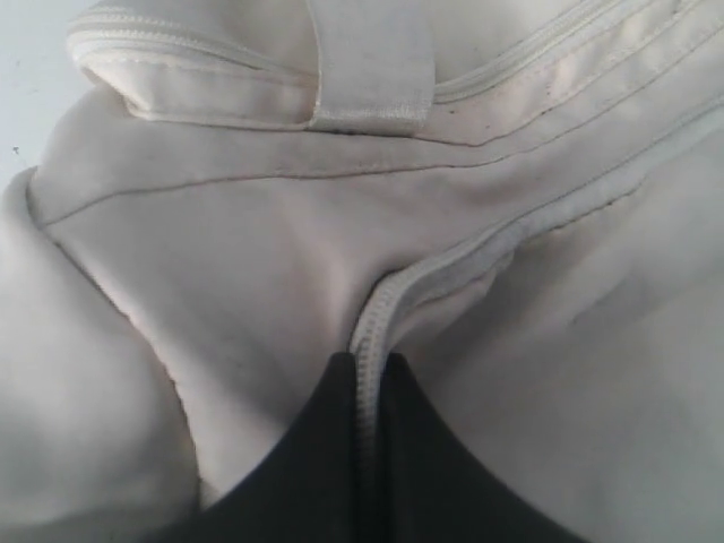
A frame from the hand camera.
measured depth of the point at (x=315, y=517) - 0.063 meters.
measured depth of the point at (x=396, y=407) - 0.092 meters.
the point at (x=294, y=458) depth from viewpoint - 0.077 meters.
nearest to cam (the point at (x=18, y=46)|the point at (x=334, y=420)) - The point at (x=334, y=420).
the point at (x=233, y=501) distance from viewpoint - 0.067 meters.
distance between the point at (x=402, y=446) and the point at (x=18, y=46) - 0.276 meters.
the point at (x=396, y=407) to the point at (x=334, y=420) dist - 0.011 meters.
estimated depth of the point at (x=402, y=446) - 0.082 meters.
